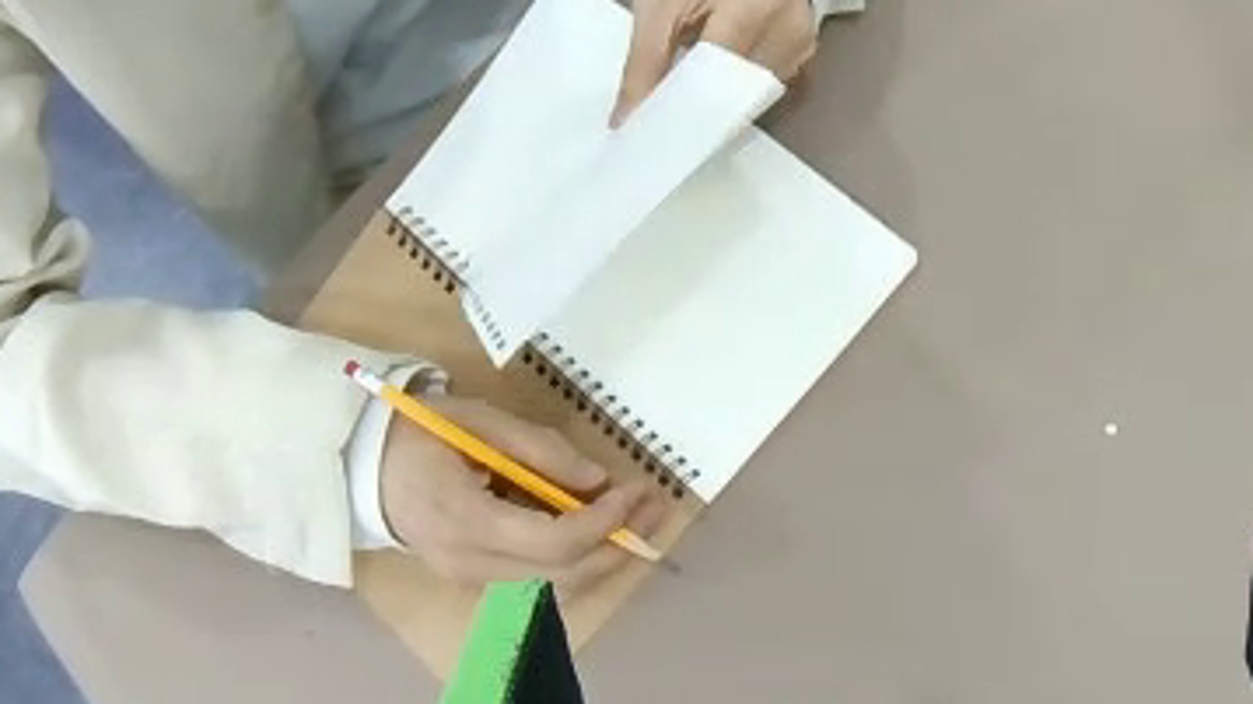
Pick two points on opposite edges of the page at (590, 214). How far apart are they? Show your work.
Real span ≈ 15.1 cm
Endpoints: (481, 318), (751, 64)
Span in pixels = √((751 − 481)² + (318 − 64)²) = 371 px
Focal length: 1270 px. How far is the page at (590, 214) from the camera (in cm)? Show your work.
Distance = focal length × real span / span in pixels = 1270 × 15.1 / 371 = 51.7 cm
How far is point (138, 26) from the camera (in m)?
0.55
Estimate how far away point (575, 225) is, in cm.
50.4
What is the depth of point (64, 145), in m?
1.61
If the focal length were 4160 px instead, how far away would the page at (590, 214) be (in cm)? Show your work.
Distance = focal length × real span / span in pixels = 4160 × 15.1 / 371 = 169.3 cm
